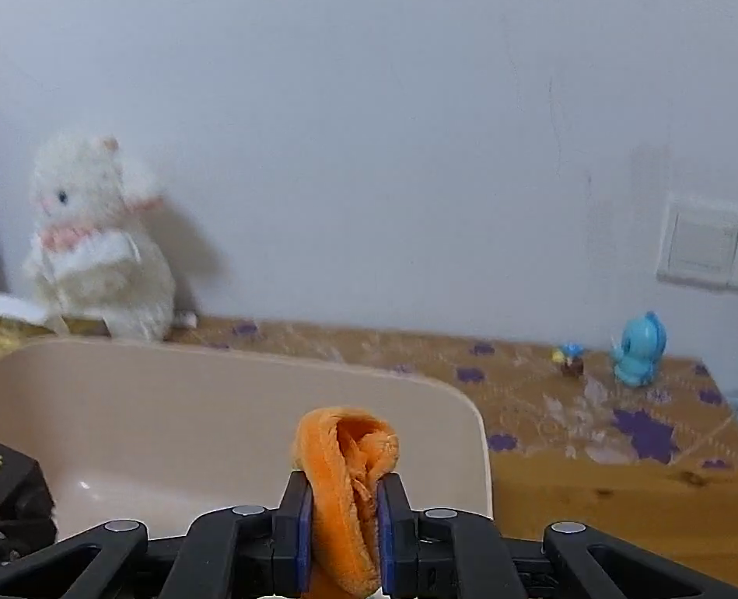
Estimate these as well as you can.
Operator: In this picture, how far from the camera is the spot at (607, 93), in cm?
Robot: 50.0 centimetres
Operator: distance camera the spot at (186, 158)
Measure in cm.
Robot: 57.9 centimetres
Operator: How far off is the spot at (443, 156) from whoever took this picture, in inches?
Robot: 21.6 inches
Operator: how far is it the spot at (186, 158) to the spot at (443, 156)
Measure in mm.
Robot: 264 millimetres
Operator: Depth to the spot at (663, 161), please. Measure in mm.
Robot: 515 millimetres
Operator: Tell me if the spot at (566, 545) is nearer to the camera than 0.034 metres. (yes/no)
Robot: no
